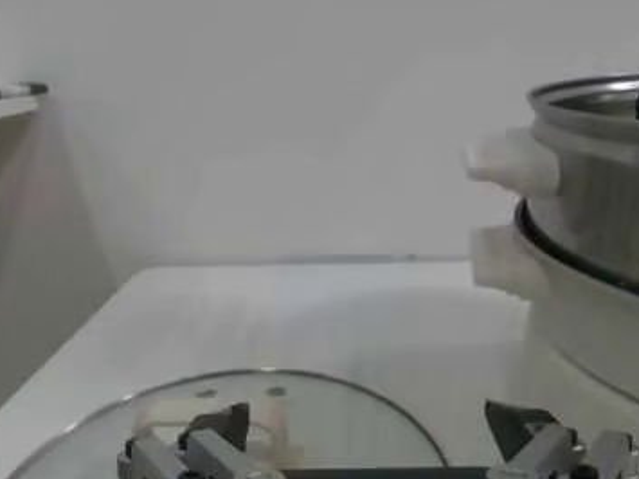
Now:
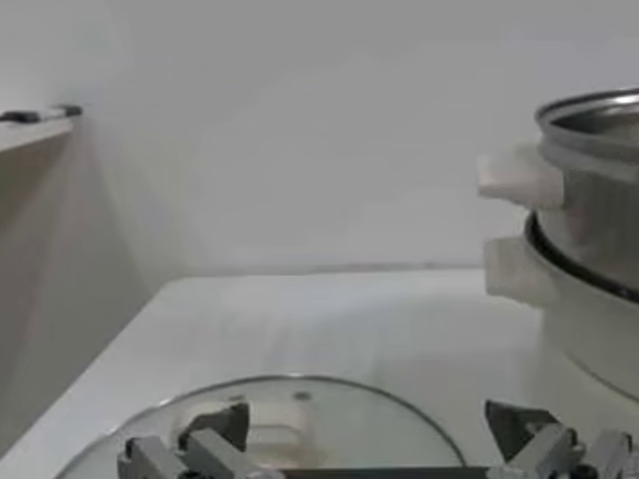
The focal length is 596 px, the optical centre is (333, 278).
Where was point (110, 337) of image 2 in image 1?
[77, 328]
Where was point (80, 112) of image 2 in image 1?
[45, 90]
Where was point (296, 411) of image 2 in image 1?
[269, 407]
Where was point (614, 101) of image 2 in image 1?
[609, 87]
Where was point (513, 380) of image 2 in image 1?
[497, 377]
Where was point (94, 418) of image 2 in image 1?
[54, 413]
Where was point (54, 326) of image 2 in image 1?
[18, 316]
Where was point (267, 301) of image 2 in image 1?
[241, 292]
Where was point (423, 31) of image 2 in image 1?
[408, 14]
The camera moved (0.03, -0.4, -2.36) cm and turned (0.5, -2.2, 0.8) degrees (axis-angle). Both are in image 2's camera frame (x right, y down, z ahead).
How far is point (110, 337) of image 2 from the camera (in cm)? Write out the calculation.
Match in image 1: (77, 328)
Lens distortion: small
With the camera's turn undone = (77, 328) rotated by (-0.5, 2.2, -0.8) degrees = (104, 336)
Disparity in x = 104 - 110 = -6 px, too small to triangulate
Depth ≈ 83.7 cm
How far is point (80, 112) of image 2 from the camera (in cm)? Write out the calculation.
Match in image 1: (45, 90)
Lens distortion: small
With the camera's turn undone = (45, 90) rotated by (-0.5, 2.2, -0.8) degrees = (71, 103)
Disparity in x = 71 - 80 = -9 px, too small to triangulate
Depth ≈ 71.1 cm
